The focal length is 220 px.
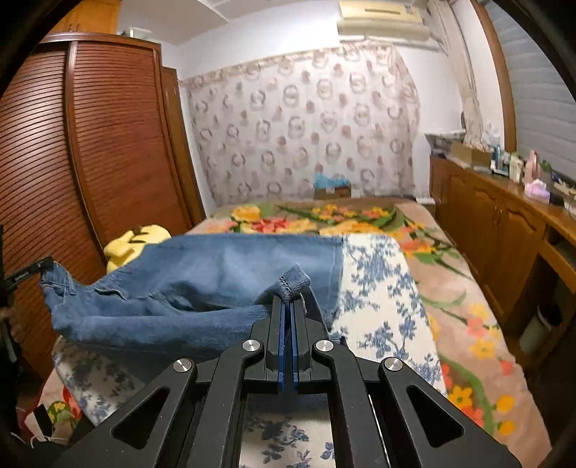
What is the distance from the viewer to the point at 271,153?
2.003 m

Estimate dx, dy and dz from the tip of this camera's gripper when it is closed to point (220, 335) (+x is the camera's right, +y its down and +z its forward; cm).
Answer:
(-4.4, 2.1, 0.3)

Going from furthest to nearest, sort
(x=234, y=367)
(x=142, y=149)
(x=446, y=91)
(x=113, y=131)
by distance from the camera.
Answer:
(x=446, y=91) → (x=142, y=149) → (x=113, y=131) → (x=234, y=367)

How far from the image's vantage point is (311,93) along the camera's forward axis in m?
1.676

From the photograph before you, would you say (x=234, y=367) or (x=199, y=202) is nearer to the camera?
(x=234, y=367)

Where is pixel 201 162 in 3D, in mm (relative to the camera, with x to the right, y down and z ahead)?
(-911, -908, 2165)

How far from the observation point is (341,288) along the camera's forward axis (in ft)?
0.972

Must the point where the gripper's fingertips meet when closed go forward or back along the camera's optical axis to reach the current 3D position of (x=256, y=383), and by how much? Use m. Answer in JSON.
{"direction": "back", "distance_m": 0.063}

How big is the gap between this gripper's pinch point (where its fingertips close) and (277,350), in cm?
5.1

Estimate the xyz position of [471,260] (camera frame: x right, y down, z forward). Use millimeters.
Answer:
(1308, 99, 1157)

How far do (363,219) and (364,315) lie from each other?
0.959 meters

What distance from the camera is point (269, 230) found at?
1.138 metres

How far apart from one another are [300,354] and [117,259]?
86.3 cm

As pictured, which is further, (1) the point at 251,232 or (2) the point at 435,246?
(1) the point at 251,232

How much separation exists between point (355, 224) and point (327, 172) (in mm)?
1099

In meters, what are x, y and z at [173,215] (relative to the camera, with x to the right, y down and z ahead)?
(-0.705, -0.196, 1.267)

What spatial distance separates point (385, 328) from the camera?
0.225 meters

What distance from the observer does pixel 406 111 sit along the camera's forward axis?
154.9 centimetres

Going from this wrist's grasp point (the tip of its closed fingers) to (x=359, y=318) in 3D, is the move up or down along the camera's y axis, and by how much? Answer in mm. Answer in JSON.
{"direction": "down", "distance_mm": 49}

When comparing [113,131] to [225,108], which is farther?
[225,108]

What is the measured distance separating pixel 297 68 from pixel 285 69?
0.115 m

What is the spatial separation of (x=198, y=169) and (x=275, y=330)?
2.427m

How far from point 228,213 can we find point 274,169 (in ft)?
2.902

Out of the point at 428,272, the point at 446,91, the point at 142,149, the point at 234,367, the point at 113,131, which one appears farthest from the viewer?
the point at 446,91

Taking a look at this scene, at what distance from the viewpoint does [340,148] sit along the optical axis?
1.880 metres

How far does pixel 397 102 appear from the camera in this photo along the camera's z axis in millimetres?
1530

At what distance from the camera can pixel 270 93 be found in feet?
5.677
